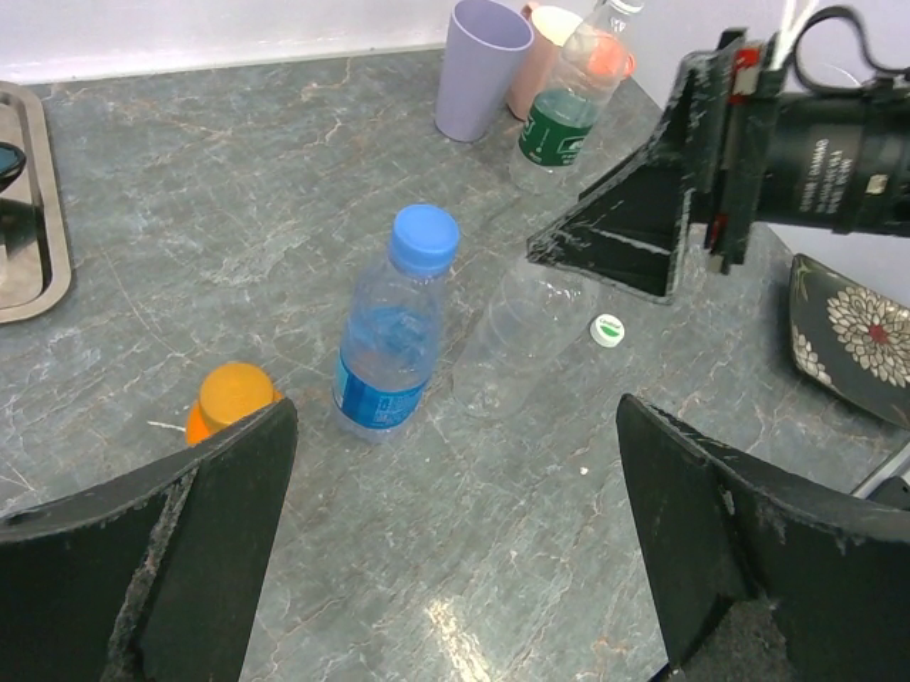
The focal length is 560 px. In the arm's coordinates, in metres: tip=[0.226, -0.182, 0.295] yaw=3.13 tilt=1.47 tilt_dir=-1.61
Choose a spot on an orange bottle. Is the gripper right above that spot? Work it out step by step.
Orange bottle: pixel (233, 399)
Going straight down, the gripper lands at: (347, 593)
Gap right in the image ≈ -0.082 m
Gap up in the image ≈ 0.074 m
Image right, in the arm's axes = (cos(yaw), sin(yaw)) = (cos(3.13), sin(3.13)) = (-1.000, 0.012)
Image up, in the arm's axes = (-sin(yaw), cos(yaw)) = (-0.012, -1.000)
Move = gap right × image right + gap up × image up = -0.082 × (-1.000, 0.012) + 0.074 × (-0.012, -1.000) = (0.081, -0.075) m
Target = tip + move = (0.226, -0.182) + (0.081, -0.075) = (0.307, -0.257) m
Distance to move = √(0.081² + (-0.075)²) = 0.110 m
Lined up (within 0.02 m)? 0.110 ≥ 0.02, so no
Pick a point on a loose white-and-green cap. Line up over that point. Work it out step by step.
Loose white-and-green cap: pixel (609, 328)
Going straight down, the gripper lands at: (347, 593)
Gap right in the image ≈ 0.226 m
Gap up in the image ≈ 0.251 m
Image right, in the arm's axes = (cos(yaw), sin(yaw)) = (cos(3.13), sin(3.13)) = (-1.000, 0.012)
Image up, in the arm's axes = (-sin(yaw), cos(yaw)) = (-0.012, -1.000)
Move = gap right × image right + gap up × image up = 0.226 × (-1.000, 0.012) + 0.251 × (-0.012, -1.000) = (-0.229, -0.248) m
Target = tip + move = (0.226, -0.182) + (-0.229, -0.248) = (-0.003, -0.430) m
Distance to move = √((-0.229)² + (-0.248)²) = 0.338 m
Lined up before moving (within 0.02 m)? 0.338 ≥ 0.02, so no
